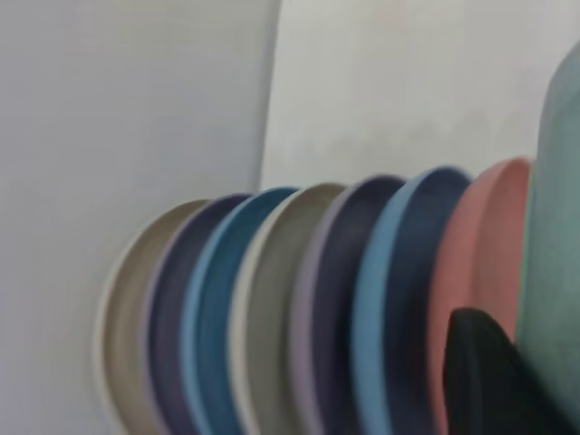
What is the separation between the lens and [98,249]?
0.418 m

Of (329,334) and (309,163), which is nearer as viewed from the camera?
(329,334)

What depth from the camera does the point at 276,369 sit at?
0.975ft

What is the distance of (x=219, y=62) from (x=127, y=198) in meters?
0.172

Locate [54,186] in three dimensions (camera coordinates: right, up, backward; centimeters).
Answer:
(-17.2, 2.7, -39.9)

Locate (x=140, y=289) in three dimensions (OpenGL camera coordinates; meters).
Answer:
(-0.099, -0.042, -0.354)

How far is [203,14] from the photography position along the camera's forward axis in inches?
20.43

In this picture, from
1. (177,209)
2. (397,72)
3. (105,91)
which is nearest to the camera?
(177,209)

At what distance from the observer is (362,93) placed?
1.690 ft

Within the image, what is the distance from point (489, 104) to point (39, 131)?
342 mm

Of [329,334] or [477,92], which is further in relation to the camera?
[477,92]

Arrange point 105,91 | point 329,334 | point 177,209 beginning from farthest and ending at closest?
point 105,91, point 177,209, point 329,334

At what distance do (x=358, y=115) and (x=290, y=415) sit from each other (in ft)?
0.984

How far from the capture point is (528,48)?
44.3cm

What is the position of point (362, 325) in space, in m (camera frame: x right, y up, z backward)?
(0.030, -0.045, -0.246)

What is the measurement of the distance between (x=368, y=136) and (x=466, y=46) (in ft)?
0.358

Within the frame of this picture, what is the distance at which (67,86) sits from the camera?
411 mm

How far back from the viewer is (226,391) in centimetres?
29.9

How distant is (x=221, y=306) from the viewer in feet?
1.002

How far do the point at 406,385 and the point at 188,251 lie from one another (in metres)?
0.156

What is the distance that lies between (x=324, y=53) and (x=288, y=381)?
13.91 inches

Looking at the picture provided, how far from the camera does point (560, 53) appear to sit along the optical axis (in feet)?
1.413

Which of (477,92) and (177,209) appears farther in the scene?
(477,92)
